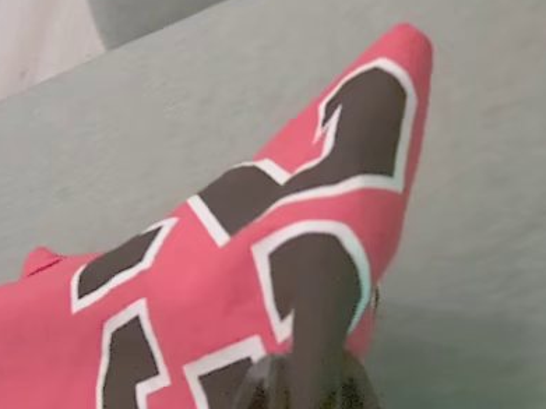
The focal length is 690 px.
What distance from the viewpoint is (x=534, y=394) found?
0.165 m

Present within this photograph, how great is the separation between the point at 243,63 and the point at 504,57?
11.7 cm

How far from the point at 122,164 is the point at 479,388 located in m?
0.192

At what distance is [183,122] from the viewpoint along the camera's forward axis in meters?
0.304

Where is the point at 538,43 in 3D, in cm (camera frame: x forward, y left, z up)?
(22.9, -8.6, 5.1)

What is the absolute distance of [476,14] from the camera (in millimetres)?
253

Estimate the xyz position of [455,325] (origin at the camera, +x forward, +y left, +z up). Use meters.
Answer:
(0.185, -0.050, -0.033)

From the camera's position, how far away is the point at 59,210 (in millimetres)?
311

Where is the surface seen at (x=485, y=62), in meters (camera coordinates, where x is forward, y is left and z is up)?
(0.237, -0.071, 0.047)

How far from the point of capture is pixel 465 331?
183 millimetres

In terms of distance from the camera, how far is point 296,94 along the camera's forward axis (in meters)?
0.275

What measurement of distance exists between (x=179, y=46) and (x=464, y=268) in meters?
0.210

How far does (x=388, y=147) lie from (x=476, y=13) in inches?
6.12

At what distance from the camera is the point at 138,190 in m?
0.289

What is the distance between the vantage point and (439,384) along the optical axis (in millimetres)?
178

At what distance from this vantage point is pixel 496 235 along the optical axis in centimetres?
19.5
